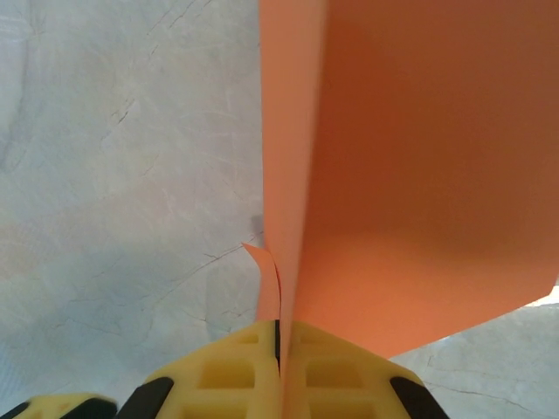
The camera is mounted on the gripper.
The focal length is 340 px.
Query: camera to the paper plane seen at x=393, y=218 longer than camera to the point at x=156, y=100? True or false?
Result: False
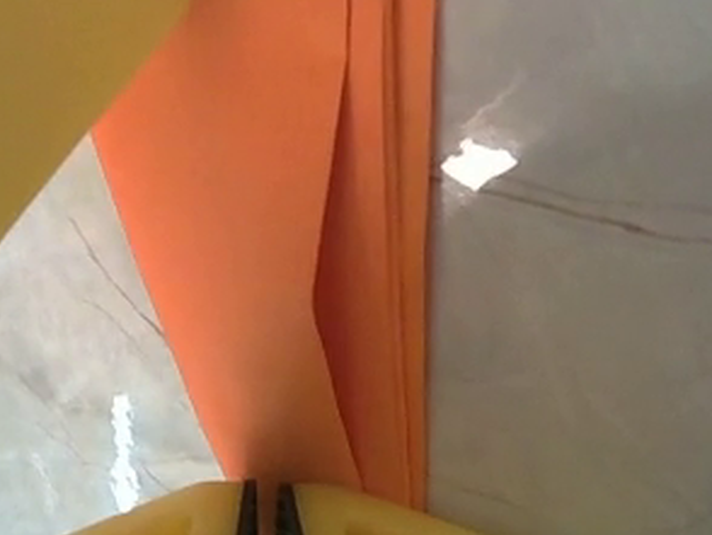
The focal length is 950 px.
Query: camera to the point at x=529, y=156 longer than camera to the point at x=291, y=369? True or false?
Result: False
